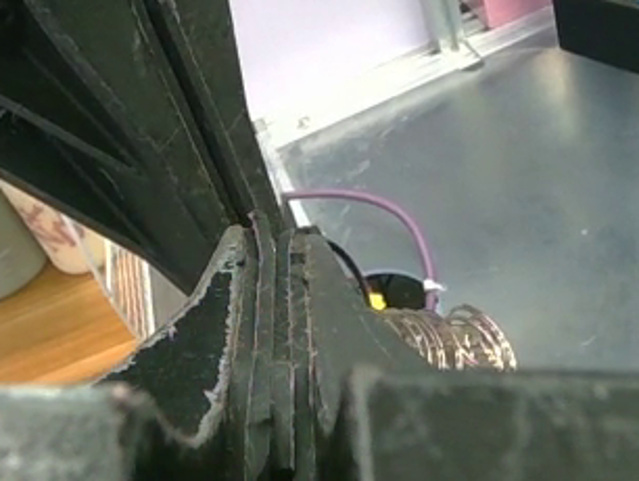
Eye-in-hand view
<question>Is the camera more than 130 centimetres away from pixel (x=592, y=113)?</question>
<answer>nope</answer>
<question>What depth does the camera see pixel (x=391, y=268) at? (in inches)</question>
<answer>25.1 inches</answer>
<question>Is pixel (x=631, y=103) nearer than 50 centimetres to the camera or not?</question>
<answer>nope</answer>
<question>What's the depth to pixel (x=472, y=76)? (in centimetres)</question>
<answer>77.5 centimetres</answer>
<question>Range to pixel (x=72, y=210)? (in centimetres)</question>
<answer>17.7 centimetres</answer>
